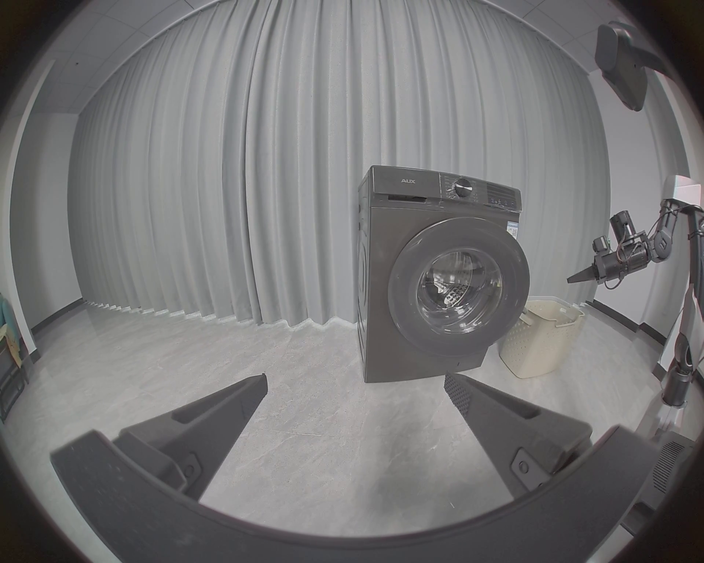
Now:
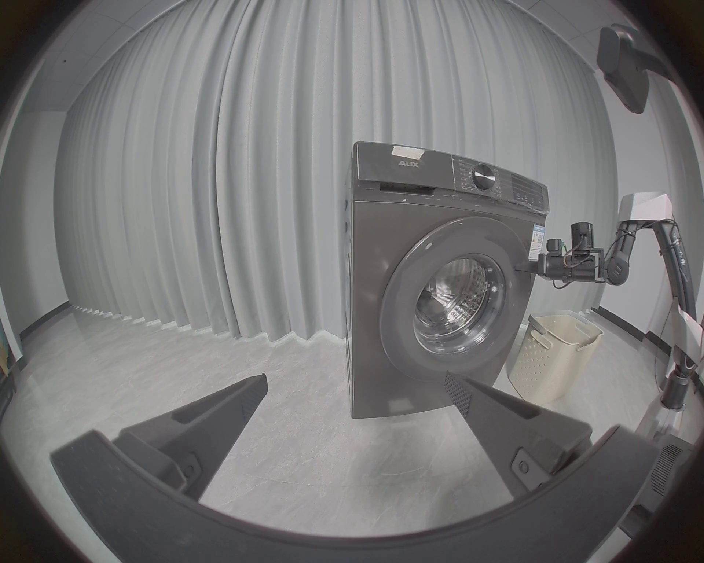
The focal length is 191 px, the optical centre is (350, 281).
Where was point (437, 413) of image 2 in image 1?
[437, 380]
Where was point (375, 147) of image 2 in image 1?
[385, 169]
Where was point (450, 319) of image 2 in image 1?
[446, 302]
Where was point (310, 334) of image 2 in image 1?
[325, 320]
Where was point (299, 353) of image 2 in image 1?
[316, 336]
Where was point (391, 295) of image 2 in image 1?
[396, 273]
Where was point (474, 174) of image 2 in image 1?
[456, 185]
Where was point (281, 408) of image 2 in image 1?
[304, 377]
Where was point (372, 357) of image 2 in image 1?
[382, 324]
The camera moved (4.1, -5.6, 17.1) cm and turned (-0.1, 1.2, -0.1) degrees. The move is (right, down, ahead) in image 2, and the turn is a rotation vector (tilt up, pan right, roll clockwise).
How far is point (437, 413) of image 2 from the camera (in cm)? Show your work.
Match in image 1: (437, 380)
Lens distortion: too large to triangulate
Depth by eye ≈ 61.5 cm
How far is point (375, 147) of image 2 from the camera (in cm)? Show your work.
Match in image 1: (385, 169)
Lens distortion: too large to triangulate
Depth by eye ≈ 33.3 cm
